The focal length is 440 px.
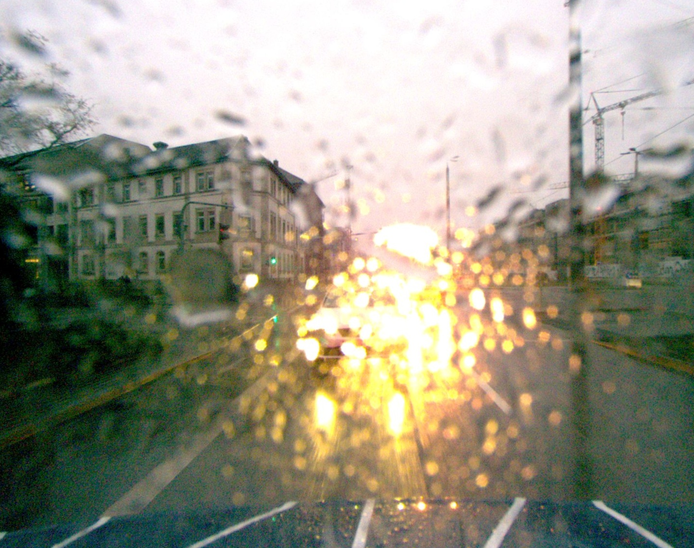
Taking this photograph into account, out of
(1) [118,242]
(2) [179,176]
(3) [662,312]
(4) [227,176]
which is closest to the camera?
(3) [662,312]

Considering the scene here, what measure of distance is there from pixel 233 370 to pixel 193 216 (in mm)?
37895

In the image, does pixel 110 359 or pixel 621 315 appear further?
pixel 621 315

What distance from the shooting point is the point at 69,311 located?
20292 mm

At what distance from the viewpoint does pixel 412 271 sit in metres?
23.1

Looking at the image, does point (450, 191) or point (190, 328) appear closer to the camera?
point (190, 328)

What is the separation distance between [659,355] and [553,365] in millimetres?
2118

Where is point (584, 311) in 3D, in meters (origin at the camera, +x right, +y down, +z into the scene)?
(6.35, 1.01, 11.44)

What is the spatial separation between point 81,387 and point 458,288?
112 ft

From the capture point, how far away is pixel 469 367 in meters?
7.68

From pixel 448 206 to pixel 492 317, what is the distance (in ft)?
91.6

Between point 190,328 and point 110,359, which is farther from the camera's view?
point 190,328

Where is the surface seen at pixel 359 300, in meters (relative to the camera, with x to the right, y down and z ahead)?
(0.24, 0.44, 7.33)

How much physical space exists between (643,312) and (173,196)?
41.8 meters

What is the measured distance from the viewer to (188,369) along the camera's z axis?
8384 millimetres

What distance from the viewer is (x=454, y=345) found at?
1005 cm

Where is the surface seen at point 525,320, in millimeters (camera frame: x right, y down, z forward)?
(5787, 1500, 13903)

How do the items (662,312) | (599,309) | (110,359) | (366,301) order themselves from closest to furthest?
(366,301)
(110,359)
(662,312)
(599,309)

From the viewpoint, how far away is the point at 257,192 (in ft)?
139

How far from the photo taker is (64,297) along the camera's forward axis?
23.8 metres

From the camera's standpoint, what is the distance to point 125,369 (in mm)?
8221

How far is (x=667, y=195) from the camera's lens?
66.0 metres

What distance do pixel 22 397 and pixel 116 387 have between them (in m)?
1.48
